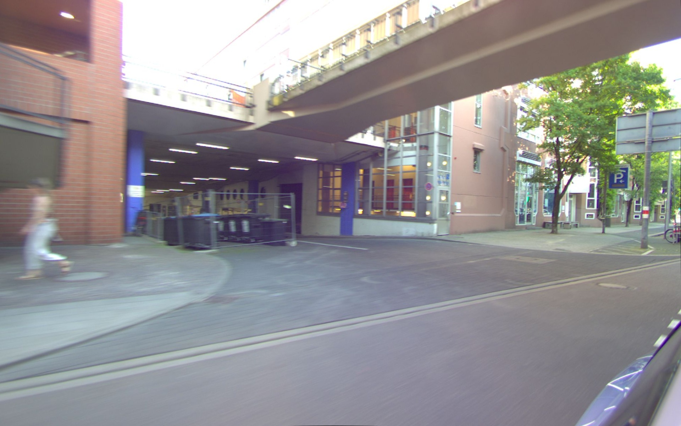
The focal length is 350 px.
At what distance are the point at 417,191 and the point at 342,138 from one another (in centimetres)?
587

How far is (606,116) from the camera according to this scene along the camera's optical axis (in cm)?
2028

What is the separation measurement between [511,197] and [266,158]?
16.4 m

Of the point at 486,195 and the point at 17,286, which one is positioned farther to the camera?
the point at 486,195

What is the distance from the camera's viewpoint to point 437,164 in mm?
17676

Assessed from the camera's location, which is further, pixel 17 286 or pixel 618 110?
pixel 618 110

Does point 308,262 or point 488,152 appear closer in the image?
point 308,262

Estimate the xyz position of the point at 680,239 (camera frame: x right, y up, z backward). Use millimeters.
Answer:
(16245, -1370, -16605)

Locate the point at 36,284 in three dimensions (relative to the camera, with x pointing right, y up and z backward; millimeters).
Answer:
(-4832, -1163, -5677)

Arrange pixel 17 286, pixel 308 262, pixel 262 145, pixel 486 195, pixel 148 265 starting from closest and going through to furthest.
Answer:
pixel 17 286 → pixel 148 265 → pixel 308 262 → pixel 262 145 → pixel 486 195

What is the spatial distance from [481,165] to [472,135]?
6.31 feet

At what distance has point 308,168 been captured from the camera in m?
26.2

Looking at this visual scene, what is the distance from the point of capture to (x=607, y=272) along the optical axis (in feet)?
27.8

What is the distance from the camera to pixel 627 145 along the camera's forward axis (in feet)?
49.8

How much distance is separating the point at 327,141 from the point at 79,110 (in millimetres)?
10093

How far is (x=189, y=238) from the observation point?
44.4ft

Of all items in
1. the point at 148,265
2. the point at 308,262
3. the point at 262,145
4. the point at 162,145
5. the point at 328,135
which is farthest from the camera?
the point at 162,145

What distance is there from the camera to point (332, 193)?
29.8 metres

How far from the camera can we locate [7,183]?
715 cm

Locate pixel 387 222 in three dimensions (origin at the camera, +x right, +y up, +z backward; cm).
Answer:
(294, -73, -2016)

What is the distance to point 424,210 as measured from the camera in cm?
2016

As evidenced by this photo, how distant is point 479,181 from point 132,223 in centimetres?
1777

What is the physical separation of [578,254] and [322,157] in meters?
13.5
